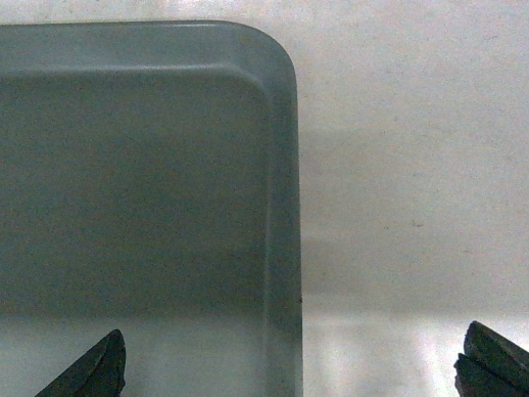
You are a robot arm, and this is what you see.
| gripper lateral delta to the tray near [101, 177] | left 6.6 cm |
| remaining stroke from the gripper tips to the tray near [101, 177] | 6.6 cm |
